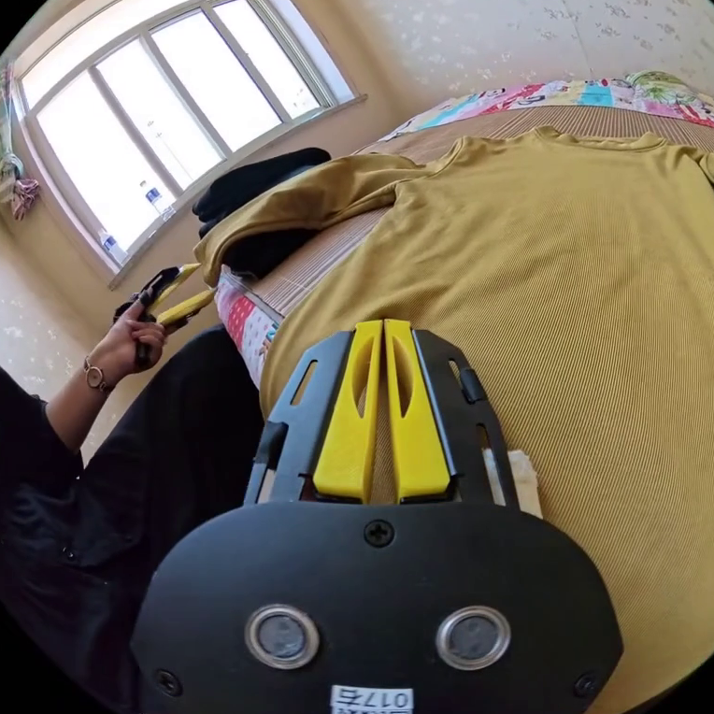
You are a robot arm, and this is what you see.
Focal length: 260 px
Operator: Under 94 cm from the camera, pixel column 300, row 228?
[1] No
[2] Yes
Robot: [2]
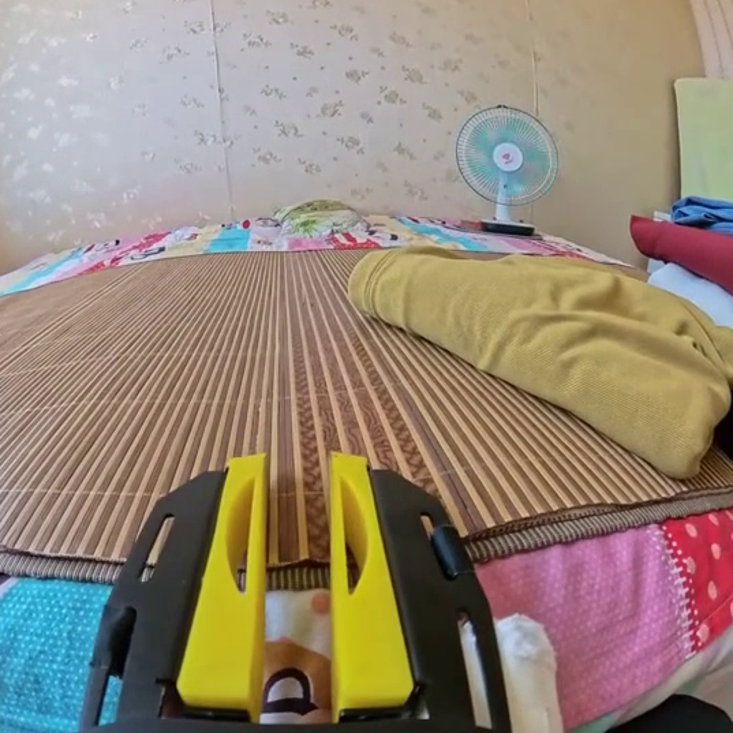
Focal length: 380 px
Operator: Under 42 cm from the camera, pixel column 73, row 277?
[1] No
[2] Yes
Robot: [1]
